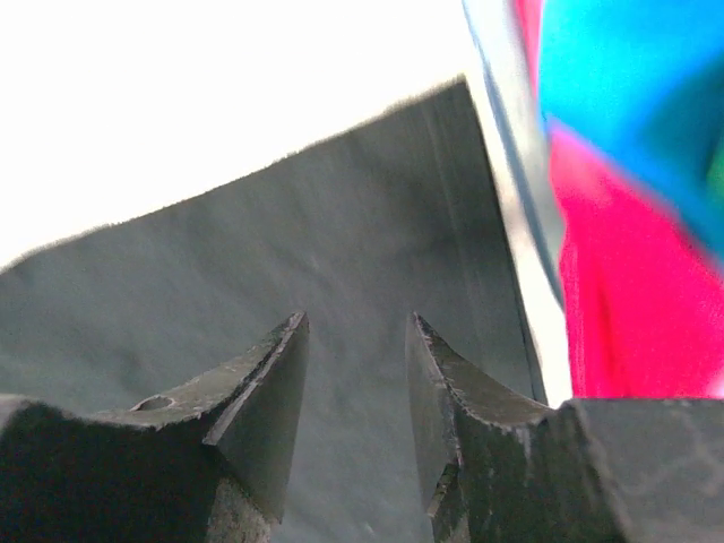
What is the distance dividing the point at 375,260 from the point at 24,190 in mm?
167

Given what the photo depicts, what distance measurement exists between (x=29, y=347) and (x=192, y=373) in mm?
89

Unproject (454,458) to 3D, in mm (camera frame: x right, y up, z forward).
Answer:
(12, -27, 63)

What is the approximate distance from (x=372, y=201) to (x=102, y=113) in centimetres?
12.4

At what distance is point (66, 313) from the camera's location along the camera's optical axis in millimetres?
221

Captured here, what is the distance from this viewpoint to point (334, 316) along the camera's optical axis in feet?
0.676

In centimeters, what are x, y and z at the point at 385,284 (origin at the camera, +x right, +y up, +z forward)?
(0.6, -0.7, 19.9)

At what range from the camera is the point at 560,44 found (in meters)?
0.068

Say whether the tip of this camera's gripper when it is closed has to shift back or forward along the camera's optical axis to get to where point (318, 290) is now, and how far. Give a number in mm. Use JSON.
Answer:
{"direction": "forward", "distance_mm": 54}

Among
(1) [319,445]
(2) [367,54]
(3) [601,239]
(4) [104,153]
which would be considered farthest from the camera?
(1) [319,445]

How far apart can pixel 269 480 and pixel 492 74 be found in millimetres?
107

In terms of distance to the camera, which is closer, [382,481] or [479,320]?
[479,320]

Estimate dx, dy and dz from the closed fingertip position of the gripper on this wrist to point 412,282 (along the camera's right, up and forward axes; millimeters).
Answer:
(24, 13, 49)

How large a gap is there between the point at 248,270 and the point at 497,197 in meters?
0.115

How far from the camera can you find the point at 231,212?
19.8 centimetres

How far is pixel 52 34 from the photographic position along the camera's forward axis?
7.25 inches

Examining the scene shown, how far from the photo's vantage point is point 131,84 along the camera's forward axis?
18.7cm

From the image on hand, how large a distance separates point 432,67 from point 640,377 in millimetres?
136

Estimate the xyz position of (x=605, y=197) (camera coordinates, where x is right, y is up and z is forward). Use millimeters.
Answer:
(46, 14, 86)

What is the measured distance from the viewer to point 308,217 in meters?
0.195

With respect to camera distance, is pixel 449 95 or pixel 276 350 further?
pixel 449 95

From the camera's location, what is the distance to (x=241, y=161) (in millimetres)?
191

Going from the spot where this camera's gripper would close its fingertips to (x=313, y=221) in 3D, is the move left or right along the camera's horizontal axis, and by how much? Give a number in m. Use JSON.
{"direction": "left", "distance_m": 0.020}

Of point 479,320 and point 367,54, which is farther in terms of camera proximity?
point 479,320

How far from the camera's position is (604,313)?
0.299 ft

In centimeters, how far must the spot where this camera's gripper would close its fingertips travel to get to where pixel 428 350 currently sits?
4.6

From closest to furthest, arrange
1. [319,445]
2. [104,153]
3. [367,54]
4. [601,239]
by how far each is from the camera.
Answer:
[601,239], [367,54], [104,153], [319,445]
